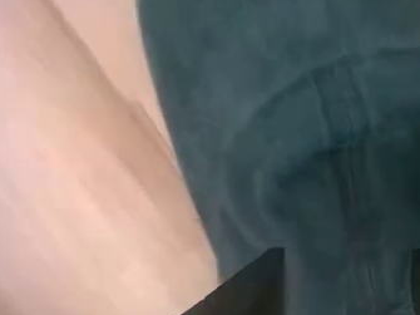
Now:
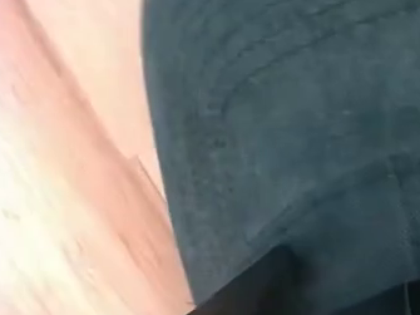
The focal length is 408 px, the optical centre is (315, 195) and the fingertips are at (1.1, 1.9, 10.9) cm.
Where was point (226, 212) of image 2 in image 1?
[208, 136]
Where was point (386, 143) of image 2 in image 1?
[307, 60]
